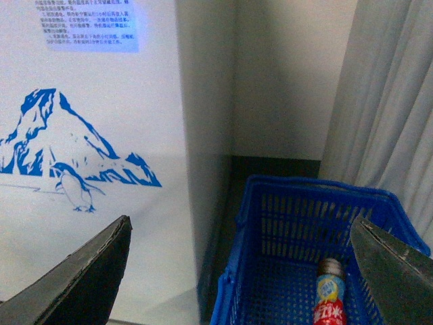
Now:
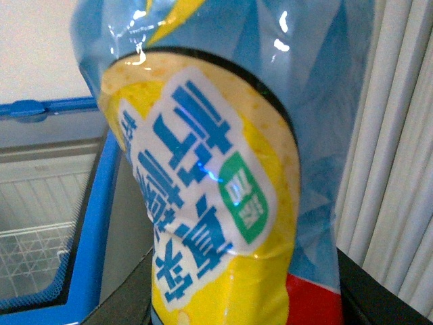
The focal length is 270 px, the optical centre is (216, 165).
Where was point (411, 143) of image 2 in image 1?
out of view
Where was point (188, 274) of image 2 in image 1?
moved
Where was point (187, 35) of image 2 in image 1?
out of view
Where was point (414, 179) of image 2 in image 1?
out of view
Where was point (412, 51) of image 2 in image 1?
out of view
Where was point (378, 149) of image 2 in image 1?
out of view
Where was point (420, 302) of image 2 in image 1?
out of view
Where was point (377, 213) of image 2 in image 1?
out of view
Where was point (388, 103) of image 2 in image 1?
out of view
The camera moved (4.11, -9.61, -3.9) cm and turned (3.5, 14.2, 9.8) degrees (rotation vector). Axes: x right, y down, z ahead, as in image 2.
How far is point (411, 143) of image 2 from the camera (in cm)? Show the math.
Match in image 1: out of view, so can't triangulate
Estimated depth ≈ 36.0 cm
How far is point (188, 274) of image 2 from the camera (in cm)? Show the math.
Match in image 1: it moved, so can't triangulate
Estimated depth ≈ 6.0 cm
